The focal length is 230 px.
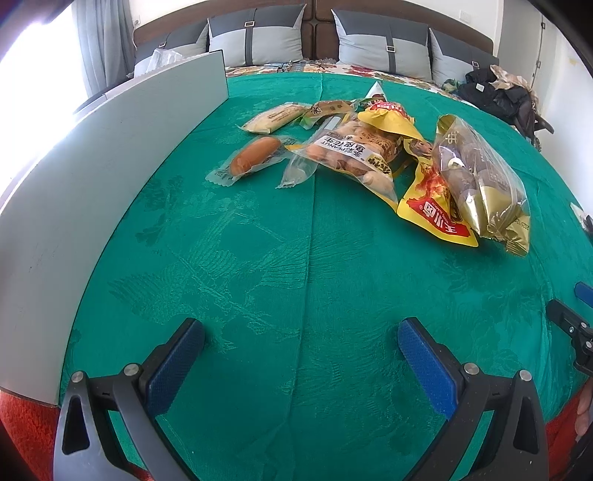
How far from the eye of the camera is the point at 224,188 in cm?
16.9

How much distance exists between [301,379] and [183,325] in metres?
0.061

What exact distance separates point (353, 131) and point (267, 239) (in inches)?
4.28

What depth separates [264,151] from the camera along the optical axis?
0.566 feet

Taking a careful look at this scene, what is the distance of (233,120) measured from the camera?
25.5 cm

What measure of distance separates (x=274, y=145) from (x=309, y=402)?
0.613ft

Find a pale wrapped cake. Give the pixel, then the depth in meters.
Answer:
(274, 117), 0.218 meters

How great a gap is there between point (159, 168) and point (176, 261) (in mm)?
135

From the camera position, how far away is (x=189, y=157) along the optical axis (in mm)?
203

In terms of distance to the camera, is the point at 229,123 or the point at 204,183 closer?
the point at 204,183

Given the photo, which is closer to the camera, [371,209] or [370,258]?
[370,258]

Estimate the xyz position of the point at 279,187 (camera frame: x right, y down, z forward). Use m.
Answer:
(-0.015, -0.050, 0.166)

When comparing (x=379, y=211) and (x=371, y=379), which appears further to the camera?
(x=379, y=211)

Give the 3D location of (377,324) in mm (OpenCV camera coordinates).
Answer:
(40, 36, 108)

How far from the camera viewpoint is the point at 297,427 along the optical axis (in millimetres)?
81

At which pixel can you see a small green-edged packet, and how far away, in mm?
[326, 111], 216 mm

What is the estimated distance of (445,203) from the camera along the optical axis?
0.141m

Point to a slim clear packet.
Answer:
[298,172]

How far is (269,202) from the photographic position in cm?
15.8

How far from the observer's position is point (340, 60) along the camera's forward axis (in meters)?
0.879
